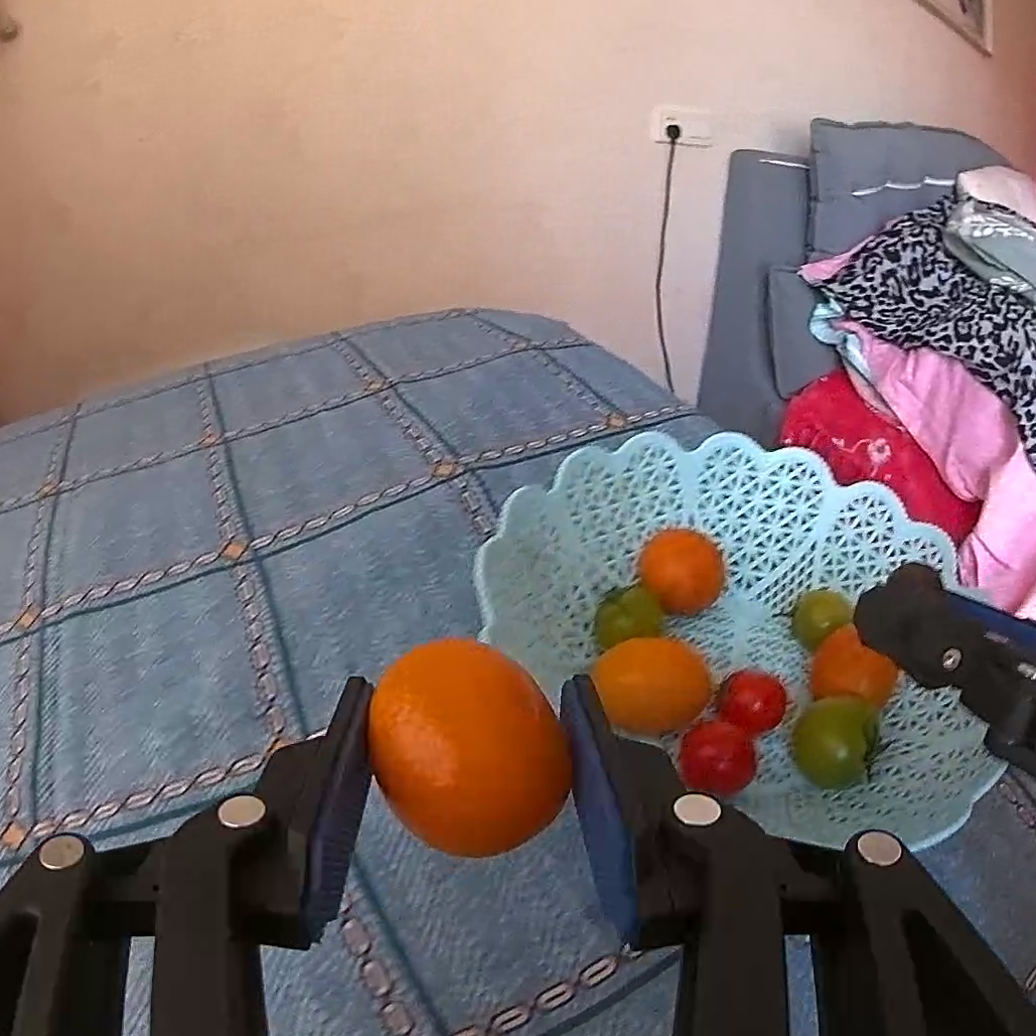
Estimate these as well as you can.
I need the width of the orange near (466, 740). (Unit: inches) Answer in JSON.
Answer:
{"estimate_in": 1.3}
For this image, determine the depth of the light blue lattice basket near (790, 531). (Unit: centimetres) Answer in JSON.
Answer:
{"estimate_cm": 27.5}
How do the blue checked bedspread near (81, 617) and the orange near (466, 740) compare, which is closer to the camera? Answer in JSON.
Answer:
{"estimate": "orange"}
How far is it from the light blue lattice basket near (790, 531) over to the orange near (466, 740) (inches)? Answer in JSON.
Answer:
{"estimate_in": 9.5}
